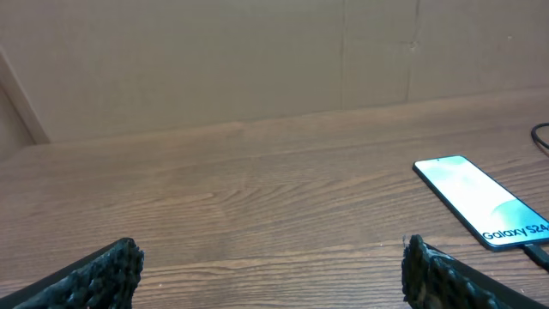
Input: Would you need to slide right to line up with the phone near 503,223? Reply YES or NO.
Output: YES
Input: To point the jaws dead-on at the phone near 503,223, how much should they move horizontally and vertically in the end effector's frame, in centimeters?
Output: 24.1 centimeters to the right / 12.0 centimeters down
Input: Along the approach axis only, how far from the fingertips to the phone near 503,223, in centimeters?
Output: about 15.9 centimeters
